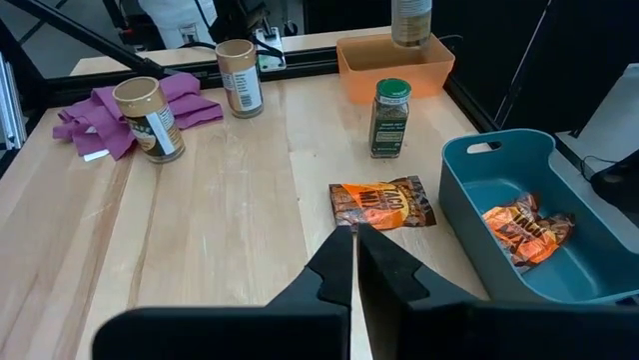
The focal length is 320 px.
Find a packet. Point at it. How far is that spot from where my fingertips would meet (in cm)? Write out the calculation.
Where the fingertips would meet: at (352, 236), depth ≈ 10.9 cm
Packet: at (524, 229), depth ≈ 36.5 cm
Forward = object depth - fingertip depth = 36.5 - 10.9 = 25.6 cm
Right of the fingertips ≈ 22.1 cm
Down from the fingertips ≈ 3.6 cm
Total distance = √(forward² + right² + down²) = √(25.6² + 22.1² + 3.6²) = 34.0 cm
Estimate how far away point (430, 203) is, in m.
0.415
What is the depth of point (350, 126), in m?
0.527
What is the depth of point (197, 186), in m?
0.444
